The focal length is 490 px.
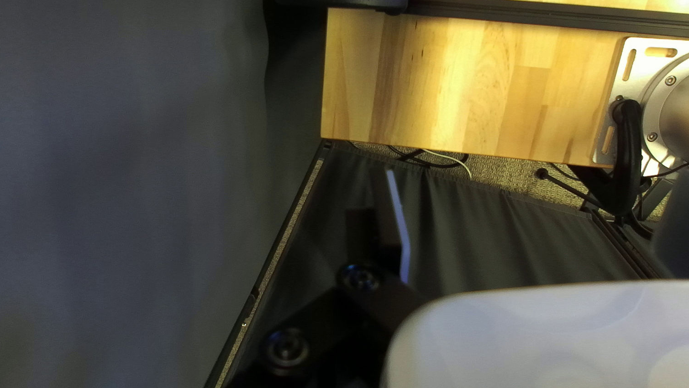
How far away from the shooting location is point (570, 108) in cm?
49.5

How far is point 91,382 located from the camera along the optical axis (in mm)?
370

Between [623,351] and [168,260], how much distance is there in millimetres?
446

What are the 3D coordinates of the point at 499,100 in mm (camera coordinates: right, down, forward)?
(159, -96, 500)

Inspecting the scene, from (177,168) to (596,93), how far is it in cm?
41.4

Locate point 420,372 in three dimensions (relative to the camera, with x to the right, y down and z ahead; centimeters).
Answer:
(1.1, 2.5, 6.9)

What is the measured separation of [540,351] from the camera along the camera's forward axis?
7.0 cm

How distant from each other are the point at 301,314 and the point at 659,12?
49.7 centimetres

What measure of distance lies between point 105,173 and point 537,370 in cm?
34.7

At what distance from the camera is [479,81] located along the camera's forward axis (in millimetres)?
495

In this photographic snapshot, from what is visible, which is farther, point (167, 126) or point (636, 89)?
point (636, 89)

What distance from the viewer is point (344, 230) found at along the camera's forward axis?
2.832 ft

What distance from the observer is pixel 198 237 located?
0.518m

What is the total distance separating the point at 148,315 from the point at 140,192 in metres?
0.122

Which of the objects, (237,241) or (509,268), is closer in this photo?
(237,241)

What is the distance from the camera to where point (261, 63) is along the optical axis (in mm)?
627

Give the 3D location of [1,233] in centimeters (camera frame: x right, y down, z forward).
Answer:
(-19.3, 2.2, 26.8)

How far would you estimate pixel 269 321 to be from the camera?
2.203ft

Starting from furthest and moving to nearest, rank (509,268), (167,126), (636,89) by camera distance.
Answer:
(509,268) → (636,89) → (167,126)

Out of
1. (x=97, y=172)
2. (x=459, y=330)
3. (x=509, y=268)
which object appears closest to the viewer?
(x=459, y=330)

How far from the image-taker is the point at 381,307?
0.096 metres

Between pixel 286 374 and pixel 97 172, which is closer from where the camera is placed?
pixel 286 374

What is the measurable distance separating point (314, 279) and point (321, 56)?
1.180 feet
